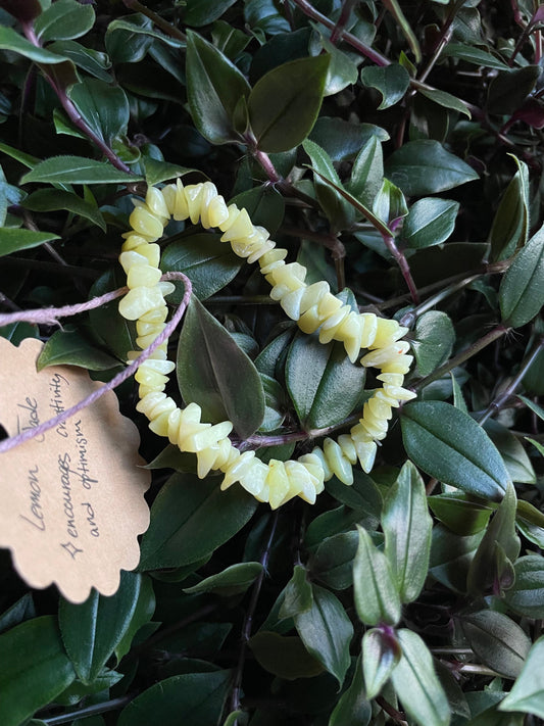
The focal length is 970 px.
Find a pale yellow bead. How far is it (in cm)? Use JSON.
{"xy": [338, 462], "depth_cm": 20.6}
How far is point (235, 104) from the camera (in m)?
0.20
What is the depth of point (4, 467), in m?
0.18
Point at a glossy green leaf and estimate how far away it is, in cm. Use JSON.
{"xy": [407, 532], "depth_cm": 18.7}
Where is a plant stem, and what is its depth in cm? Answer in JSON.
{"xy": [462, 356], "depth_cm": 22.1}
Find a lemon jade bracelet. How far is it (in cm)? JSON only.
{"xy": [294, 305], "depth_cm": 20.5}
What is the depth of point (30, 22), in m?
0.19
